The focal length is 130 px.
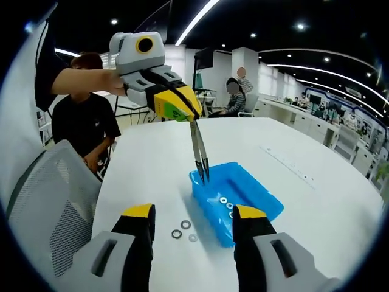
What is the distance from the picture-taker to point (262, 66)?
3.94 meters

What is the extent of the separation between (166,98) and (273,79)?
6.15 m

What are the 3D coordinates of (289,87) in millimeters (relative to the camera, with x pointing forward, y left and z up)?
(4571, -4700, 3052)

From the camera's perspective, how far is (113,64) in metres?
2.98

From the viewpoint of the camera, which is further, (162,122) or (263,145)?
(162,122)

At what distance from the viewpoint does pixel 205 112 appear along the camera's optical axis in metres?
2.31

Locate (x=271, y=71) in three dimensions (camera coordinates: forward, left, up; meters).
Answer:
(4.090, -3.289, 3.329)

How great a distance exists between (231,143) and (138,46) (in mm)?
472

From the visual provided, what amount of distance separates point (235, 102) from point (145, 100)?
7.249ft

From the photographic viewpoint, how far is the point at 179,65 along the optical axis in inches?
146.64

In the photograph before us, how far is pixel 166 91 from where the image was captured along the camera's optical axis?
0.434ft

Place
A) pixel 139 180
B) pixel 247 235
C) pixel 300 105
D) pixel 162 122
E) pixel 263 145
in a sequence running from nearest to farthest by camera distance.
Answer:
pixel 247 235 → pixel 139 180 → pixel 263 145 → pixel 162 122 → pixel 300 105

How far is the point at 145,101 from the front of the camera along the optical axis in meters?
0.14

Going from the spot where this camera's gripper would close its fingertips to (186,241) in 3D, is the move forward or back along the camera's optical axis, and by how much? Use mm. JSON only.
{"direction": "forward", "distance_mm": 48}

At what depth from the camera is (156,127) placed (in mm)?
678

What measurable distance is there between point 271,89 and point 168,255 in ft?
19.84

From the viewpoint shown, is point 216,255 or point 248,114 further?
point 248,114

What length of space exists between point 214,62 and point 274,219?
492.0 cm

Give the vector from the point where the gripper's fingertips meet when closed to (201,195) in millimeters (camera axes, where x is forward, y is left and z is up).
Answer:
(95, -7, -23)

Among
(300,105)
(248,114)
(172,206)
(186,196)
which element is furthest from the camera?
(300,105)

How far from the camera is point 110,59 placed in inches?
113.36

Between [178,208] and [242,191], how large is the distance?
14.8 centimetres

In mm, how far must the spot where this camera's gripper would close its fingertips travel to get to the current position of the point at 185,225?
111

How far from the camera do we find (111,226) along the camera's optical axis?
0.17 metres

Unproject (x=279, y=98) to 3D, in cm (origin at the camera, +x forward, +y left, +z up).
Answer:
(438.4, -366.7, 215.4)

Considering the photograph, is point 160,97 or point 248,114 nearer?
point 160,97

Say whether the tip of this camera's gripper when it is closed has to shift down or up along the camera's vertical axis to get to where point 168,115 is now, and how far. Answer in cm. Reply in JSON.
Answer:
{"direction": "up", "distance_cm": 9.8}
